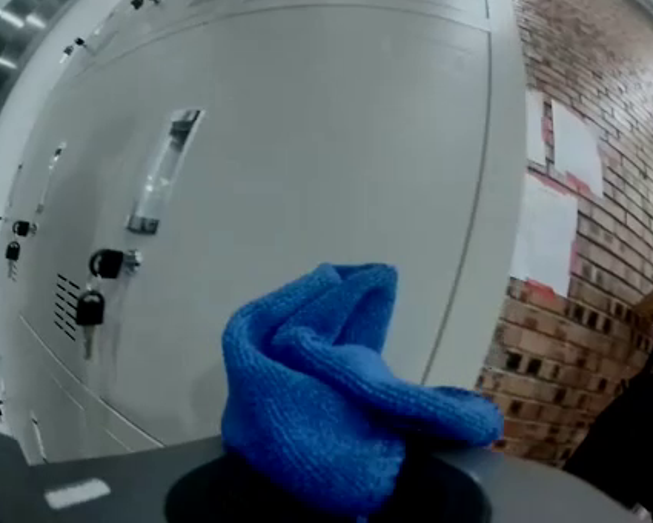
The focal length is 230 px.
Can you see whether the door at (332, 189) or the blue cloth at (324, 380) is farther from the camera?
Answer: door
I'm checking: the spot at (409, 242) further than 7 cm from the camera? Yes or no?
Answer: yes
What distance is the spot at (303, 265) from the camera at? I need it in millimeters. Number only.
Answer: 129
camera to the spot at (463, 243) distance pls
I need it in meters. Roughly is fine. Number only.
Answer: 0.12
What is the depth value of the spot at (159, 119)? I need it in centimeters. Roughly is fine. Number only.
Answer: 17
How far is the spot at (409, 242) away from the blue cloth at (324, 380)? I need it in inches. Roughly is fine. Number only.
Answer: 4
